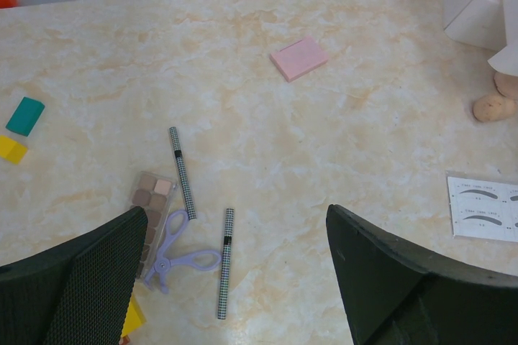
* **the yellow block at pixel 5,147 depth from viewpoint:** 384 mm
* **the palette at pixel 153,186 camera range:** 402 mm
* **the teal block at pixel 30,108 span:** 51 mm
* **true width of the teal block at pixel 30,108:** 29 mm
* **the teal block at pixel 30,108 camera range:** 415 mm
